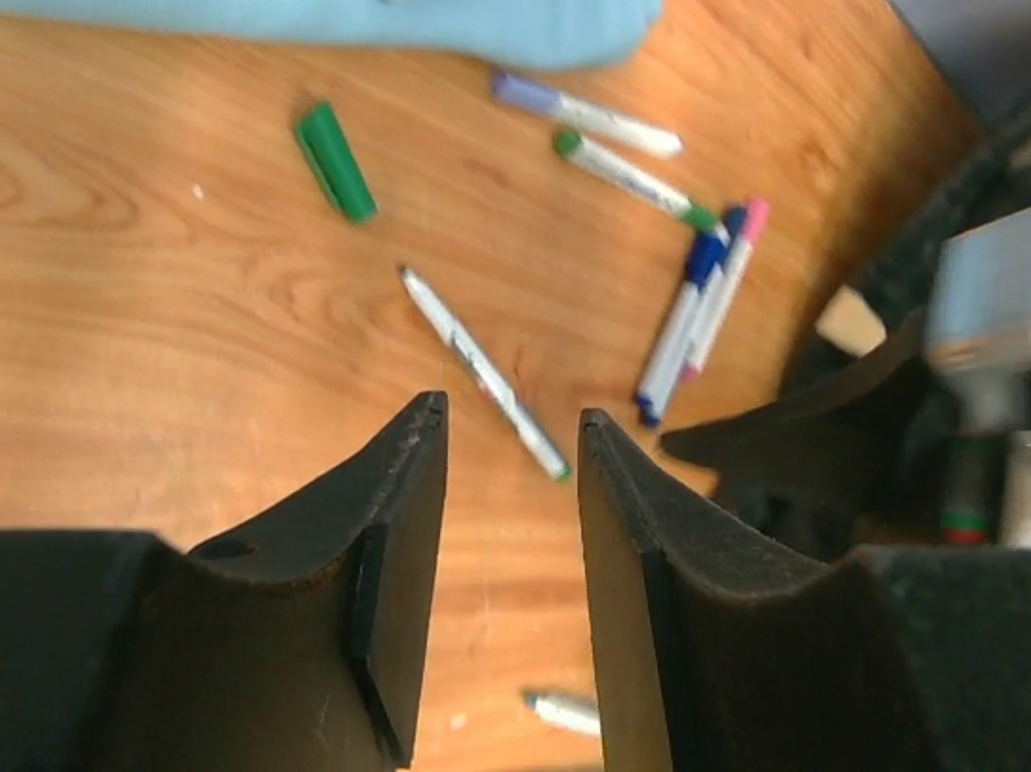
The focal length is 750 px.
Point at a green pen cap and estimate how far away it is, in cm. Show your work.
Location: (321, 138)
Edge pixels: (309, 112), (359, 221)
Size in pixels = sqrt((359 - 309)^2 + (221 - 112)^2) = 120 px
True size: about 4.0 cm
Depth = focal length * true size / size in pixels = 750 * 4.0 / 120 = 25.0 cm
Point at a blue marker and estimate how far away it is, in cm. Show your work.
Location: (711, 246)
Edge pixels: (642, 421), (718, 226)
Size in pixels = sqrt((718 - 642)^2 + (421 - 226)^2) = 209 px
True size: about 11.6 cm
Depth = focal length * true size / size in pixels = 750 * 11.6 / 209 = 41.6 cm
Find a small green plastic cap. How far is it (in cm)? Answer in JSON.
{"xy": [566, 142], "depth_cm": 33.0}
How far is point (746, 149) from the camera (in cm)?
44.3
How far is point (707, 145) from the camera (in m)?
0.41
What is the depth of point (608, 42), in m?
0.31
